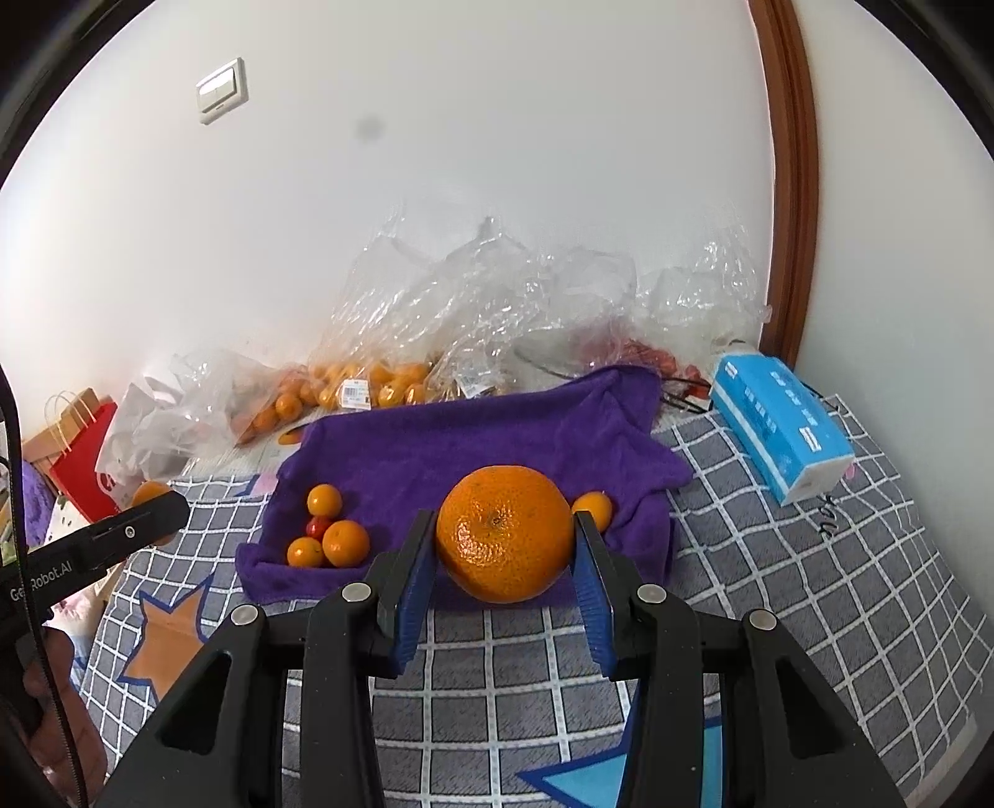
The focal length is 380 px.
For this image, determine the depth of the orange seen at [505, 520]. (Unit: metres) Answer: 0.102 m
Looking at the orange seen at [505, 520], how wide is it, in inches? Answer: 1.5 in
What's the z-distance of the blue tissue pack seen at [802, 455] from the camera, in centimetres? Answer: 24.0 cm
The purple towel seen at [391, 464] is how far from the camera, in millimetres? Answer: 385 mm
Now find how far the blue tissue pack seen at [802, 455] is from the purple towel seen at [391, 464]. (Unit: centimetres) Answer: 38.6 cm
